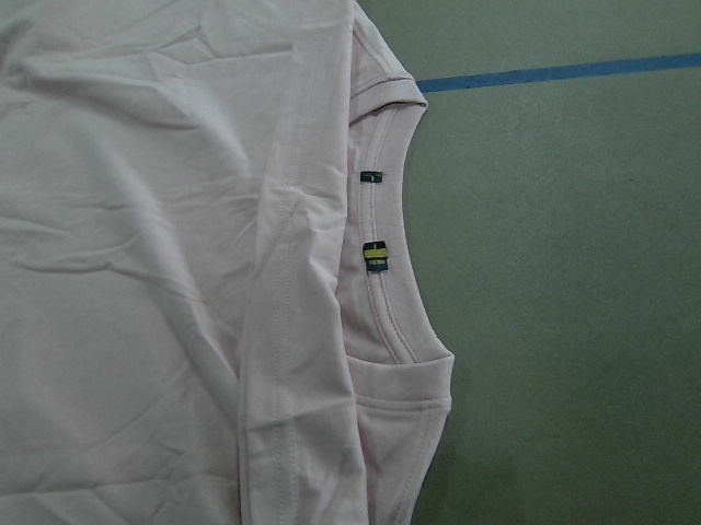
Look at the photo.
viewer distance to pixel column 115, row 289 = 10.8 in.
pixel column 378, row 339 distance from lens = 9.6 in.
est. distance pixel column 397, row 428 to pixel column 115, row 289 = 6.6 in.
depth to pixel column 397, row 428 = 8.8 in.
closer: pixel column 330, row 467 or pixel column 540, row 106 = Pixel column 330, row 467.
closer: pixel column 539, row 209 or pixel column 677, row 475 = Pixel column 677, row 475.
